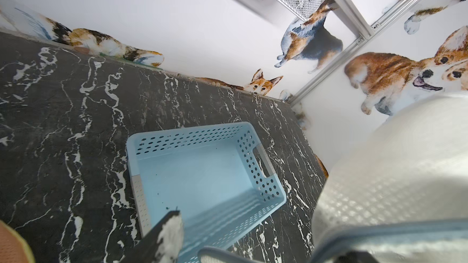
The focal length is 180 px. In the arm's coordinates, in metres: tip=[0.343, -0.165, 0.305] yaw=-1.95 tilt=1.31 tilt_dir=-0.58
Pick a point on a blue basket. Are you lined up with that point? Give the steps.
Blue basket: pixel (195, 169)
Spot straight below the gripper: (205, 240)
Gap right in the image ≈ 0.061 m (measured parallel to the ground, though from here the point appears left of the landing spot)
Gap up in the image ≈ 0.180 m
Image right, in the arm's axes = (cos(yaw), sin(yaw)) = (cos(-1.95), sin(-1.95)) = (-0.370, -0.929)
Image up, in the arm's axes = (-sin(yaw), cos(yaw)) = (0.929, -0.370)
Move = gap right * image right + gap up * image up = 0.061 * (-0.370, -0.929) + 0.180 * (0.929, -0.370) = (0.145, -0.123) m
New position = tip + move = (0.343, -0.165) + (0.145, -0.123) = (0.488, -0.288) m
Distance to move = sqrt(0.145^2 + (-0.123)^2) = 0.190 m
Lined up (within 0.02 m)? 0.190 >= 0.02, so no
